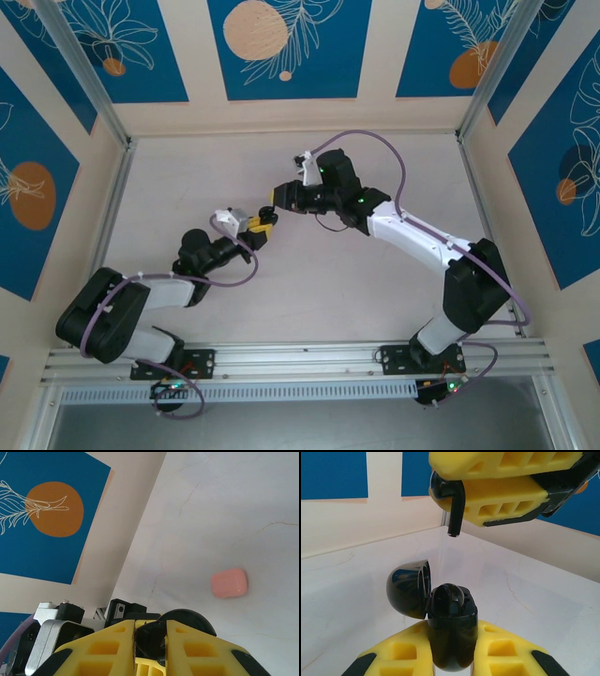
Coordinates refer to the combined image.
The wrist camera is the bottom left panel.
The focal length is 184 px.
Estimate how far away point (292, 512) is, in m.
0.26
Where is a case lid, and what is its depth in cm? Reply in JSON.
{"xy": [191, 620], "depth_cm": 11.9}
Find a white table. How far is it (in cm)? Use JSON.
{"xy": [243, 508], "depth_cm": 32.5}
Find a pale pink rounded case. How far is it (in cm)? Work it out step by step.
Location: (229, 583)
Opposite edges: (211, 585), (248, 581)
Span in pixels = sqrt((248 - 211)^2 + (585 - 581)^2) = 37 px
Real span ≈ 5.7 cm
Distance = focal length * real span / span in pixels = 184 * 5.7 / 37 = 28.3 cm
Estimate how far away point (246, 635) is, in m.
0.27
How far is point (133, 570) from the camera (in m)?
0.57
